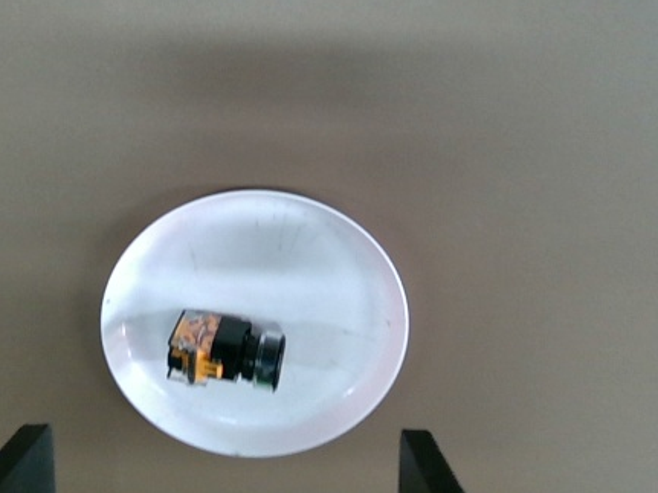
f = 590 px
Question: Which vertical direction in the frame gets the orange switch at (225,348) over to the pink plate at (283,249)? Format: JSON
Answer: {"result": "up"}

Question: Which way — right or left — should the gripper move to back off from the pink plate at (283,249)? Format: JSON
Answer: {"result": "left"}

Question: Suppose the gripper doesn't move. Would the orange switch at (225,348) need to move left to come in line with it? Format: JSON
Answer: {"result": false}

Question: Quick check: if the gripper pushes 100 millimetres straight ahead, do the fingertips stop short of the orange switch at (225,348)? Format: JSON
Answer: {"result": true}

